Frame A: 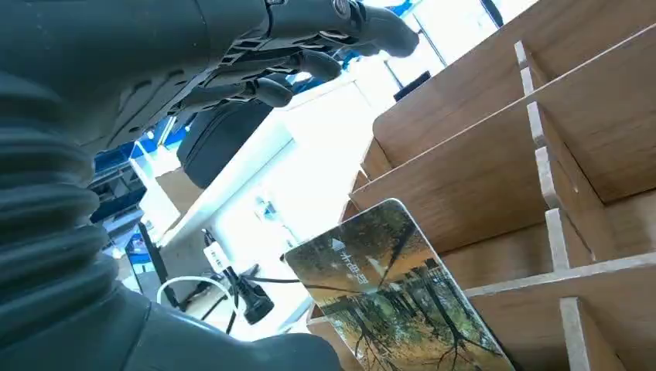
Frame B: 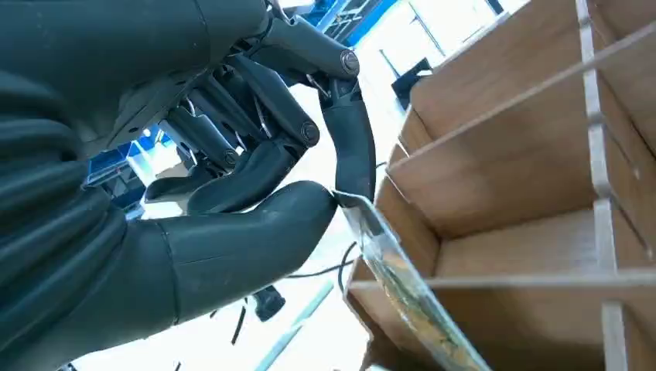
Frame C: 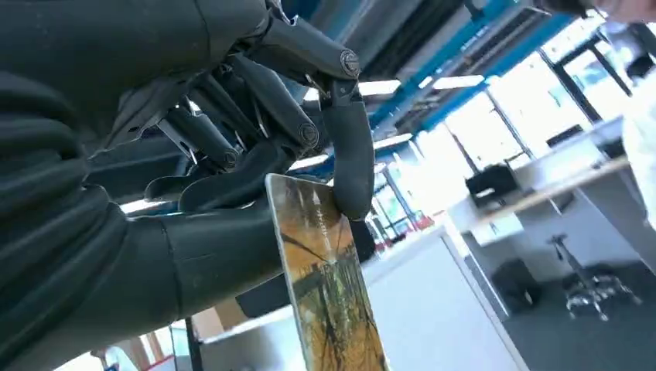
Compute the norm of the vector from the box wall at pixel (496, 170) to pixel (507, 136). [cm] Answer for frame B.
1.7 cm.
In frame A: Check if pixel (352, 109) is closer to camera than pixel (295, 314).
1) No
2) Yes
1
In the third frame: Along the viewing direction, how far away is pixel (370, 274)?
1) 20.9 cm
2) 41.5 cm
2
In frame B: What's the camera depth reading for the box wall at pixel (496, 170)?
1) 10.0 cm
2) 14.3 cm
2
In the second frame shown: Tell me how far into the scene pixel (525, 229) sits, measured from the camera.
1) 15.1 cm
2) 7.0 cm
1
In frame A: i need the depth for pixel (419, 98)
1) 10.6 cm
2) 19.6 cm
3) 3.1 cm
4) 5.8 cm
2
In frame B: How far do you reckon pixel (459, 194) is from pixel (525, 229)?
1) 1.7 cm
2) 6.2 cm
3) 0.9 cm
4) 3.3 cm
4
